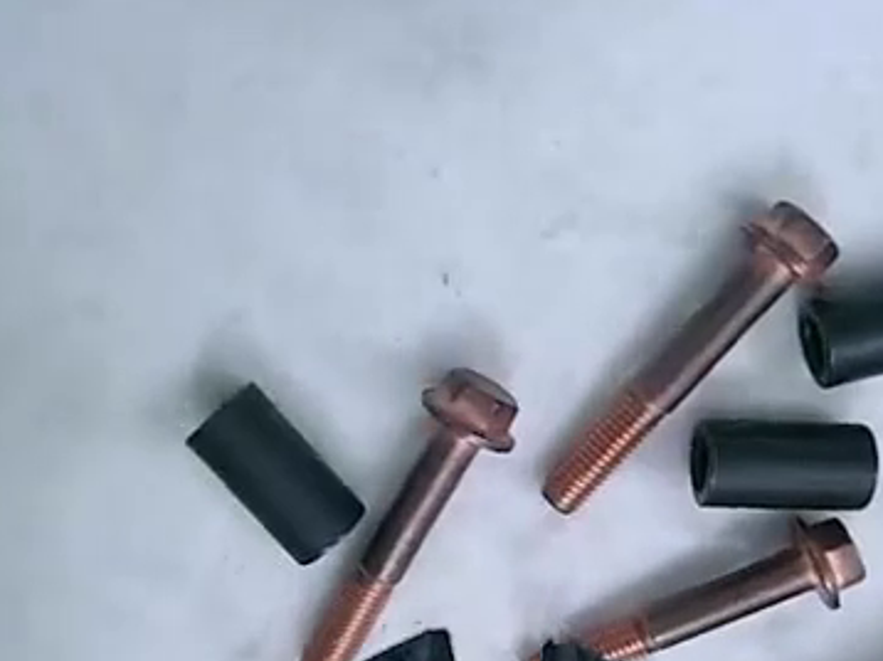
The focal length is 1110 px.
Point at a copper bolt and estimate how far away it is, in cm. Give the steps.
Location: (792, 250)
Edge pixels: (549, 473), (813, 222)
Size in the image = sqrt((813 - 549)^2 + (473 - 222)^2) = 364 px
True size: about 6.8 cm
Depth = focal length * true size / size in the image = 1110 * 6.8 / 364 = 20.7 cm
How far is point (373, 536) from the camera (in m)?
0.228
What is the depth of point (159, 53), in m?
0.206
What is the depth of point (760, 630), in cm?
24.0
